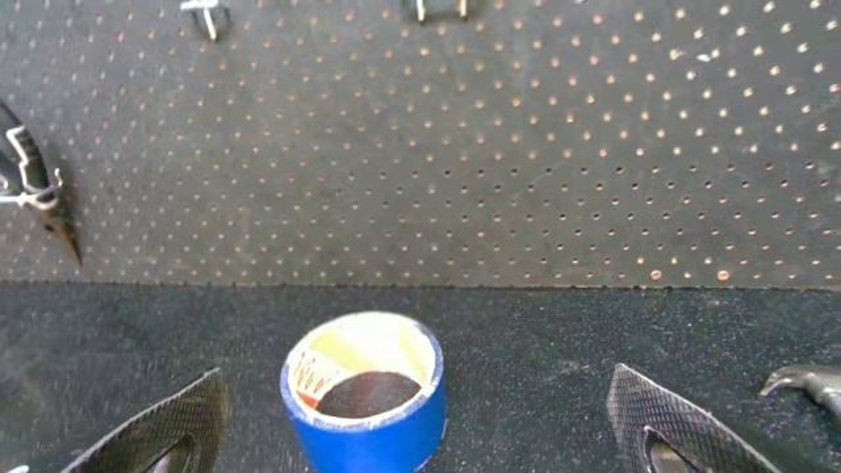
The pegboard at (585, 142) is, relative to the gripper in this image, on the right.
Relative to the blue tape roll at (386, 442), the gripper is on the right.
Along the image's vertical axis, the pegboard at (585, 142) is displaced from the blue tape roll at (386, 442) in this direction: up.
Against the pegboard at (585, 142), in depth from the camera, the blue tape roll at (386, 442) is closer.
